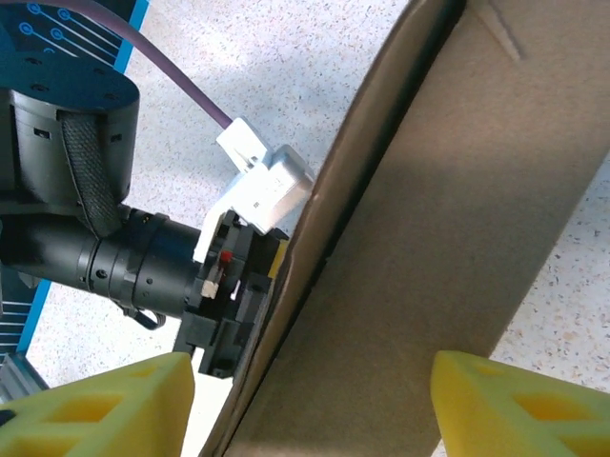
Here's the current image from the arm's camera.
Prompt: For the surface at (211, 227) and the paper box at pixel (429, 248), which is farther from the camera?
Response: The surface at (211, 227).

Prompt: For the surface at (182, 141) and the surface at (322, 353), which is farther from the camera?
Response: The surface at (182, 141).

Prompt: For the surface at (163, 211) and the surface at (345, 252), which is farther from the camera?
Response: The surface at (163, 211).

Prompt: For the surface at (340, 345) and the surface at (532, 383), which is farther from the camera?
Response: The surface at (340, 345).

